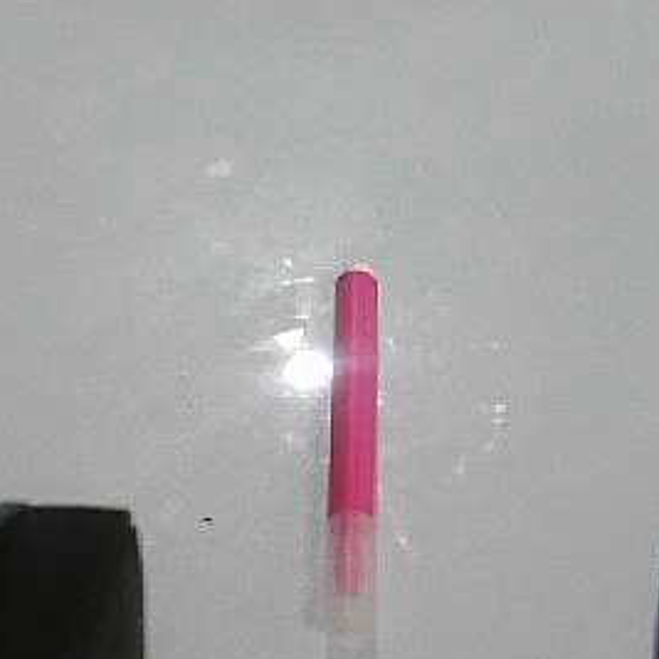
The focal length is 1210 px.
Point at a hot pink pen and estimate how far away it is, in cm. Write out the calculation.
Location: (354, 393)
Edge pixels: (351, 270), (351, 630)
Apparent size = 630 − 270 = 360 px
Physical size ≈ 12.7 cm
Distance = focal length × physical size / apparent size = 1210 × 12.7 / 360 = 42.7 cm
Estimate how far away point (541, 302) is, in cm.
44.3
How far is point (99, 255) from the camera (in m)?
0.449
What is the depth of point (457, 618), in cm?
37.9
